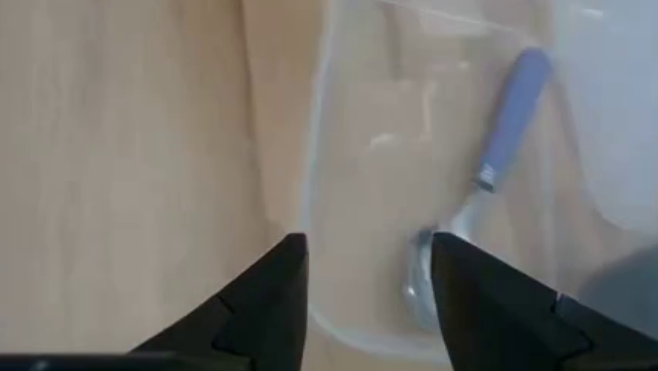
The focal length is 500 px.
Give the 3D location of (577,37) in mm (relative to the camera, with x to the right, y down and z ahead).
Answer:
(145, -86, 285)

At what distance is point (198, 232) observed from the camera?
204 mm

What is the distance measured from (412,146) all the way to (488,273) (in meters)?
0.157

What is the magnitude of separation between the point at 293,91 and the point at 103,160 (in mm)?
89

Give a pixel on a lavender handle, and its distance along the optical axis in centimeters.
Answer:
[487, 178], 23.7 centimeters

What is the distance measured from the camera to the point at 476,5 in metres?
0.278

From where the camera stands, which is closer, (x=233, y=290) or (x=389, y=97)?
(x=233, y=290)

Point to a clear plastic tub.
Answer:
(579, 117)

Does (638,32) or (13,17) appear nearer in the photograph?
(13,17)

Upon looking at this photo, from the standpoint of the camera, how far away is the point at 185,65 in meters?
0.229

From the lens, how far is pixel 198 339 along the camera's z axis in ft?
0.203

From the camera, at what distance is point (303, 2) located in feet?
0.833

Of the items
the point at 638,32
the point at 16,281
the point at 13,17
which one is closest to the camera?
the point at 16,281

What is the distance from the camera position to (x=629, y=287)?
0.671 feet

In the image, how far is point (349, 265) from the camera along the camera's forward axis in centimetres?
21.2

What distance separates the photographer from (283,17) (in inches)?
9.79

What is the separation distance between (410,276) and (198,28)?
153 millimetres

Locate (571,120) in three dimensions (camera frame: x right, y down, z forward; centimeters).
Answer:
(13.0, -3.5, 26.3)

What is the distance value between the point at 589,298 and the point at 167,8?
24.0 centimetres
